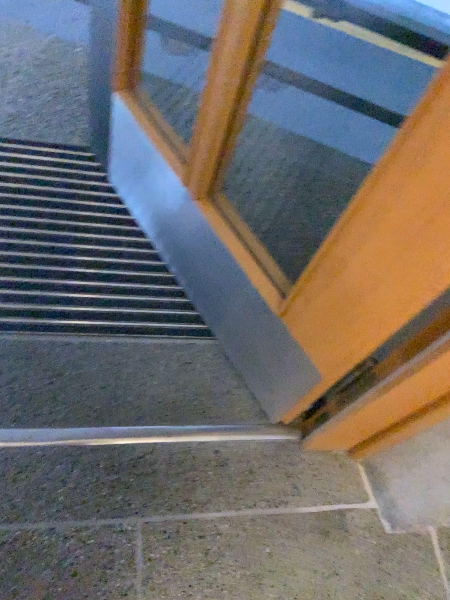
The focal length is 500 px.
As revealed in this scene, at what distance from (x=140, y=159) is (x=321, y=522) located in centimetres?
97

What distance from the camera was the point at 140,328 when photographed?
1.27m

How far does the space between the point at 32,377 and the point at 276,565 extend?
68cm

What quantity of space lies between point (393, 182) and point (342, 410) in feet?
1.77

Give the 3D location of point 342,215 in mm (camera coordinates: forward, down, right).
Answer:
(775, -121, 183)

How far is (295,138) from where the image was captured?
1.80m

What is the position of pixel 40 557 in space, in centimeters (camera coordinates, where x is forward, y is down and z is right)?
(98, 52, -36)

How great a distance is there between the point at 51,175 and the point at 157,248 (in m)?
0.40

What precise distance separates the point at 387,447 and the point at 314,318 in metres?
0.43

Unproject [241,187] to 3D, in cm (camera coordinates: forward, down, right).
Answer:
(162, -35, 6)

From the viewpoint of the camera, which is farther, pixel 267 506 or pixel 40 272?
pixel 40 272

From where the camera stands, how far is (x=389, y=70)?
12.1 ft

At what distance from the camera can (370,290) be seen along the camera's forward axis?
2.52 ft

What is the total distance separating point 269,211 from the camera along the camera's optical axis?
1590mm

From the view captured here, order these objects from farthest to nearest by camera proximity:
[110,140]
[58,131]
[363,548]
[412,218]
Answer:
[58,131]
[110,140]
[363,548]
[412,218]

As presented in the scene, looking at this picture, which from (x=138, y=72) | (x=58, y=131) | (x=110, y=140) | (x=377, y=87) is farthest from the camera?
(x=377, y=87)

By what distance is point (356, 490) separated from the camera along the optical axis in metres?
1.18

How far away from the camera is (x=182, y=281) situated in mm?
1307

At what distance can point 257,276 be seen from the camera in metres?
1.02

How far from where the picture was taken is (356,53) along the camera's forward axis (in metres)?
3.71

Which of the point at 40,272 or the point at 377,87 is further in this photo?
the point at 377,87

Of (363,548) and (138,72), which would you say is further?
(138,72)

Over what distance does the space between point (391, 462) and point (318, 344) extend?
401mm
